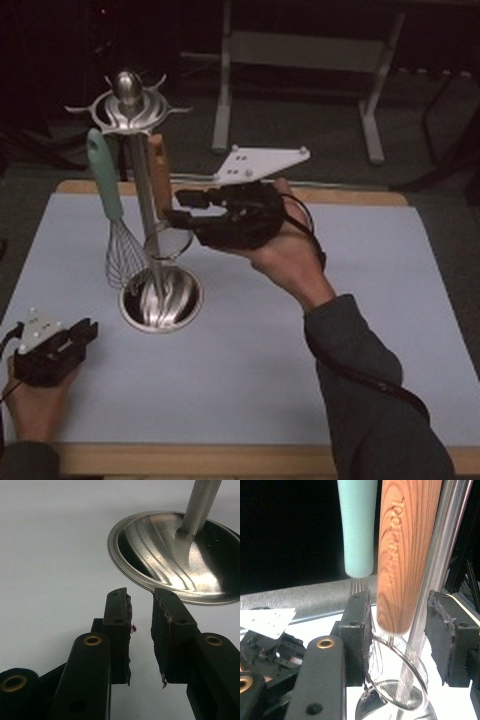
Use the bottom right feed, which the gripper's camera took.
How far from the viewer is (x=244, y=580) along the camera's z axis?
3.939ft

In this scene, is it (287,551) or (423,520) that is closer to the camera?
(423,520)

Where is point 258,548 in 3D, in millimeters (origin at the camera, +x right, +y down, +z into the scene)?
(-496, -254, 1108)

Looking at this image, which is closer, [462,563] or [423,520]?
[423,520]

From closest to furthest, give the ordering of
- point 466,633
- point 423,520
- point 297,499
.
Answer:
1. point 466,633
2. point 423,520
3. point 297,499

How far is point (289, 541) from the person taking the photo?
1.132 meters

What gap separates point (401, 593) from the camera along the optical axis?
139 millimetres

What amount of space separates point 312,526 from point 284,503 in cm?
16.4

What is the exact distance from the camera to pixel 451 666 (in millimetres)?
75

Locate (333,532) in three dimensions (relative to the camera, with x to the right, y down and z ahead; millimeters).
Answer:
(-139, -361, 1176)

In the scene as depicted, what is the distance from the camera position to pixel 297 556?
3.940ft

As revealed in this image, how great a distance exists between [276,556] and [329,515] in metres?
0.348

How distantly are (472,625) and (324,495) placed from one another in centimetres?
110.7

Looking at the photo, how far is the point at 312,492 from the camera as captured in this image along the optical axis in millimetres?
1012

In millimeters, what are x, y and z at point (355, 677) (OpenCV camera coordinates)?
(-1, 28, 79)

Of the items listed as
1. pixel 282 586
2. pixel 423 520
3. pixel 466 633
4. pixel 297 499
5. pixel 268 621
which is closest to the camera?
pixel 466 633

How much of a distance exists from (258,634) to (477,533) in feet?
4.425

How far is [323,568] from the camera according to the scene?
1303 mm

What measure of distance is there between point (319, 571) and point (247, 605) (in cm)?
47.4

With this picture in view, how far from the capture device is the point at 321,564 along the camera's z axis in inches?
50.39

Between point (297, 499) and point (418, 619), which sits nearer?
point (418, 619)

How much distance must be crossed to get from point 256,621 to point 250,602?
3.906ft

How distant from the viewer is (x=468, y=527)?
1.237 m
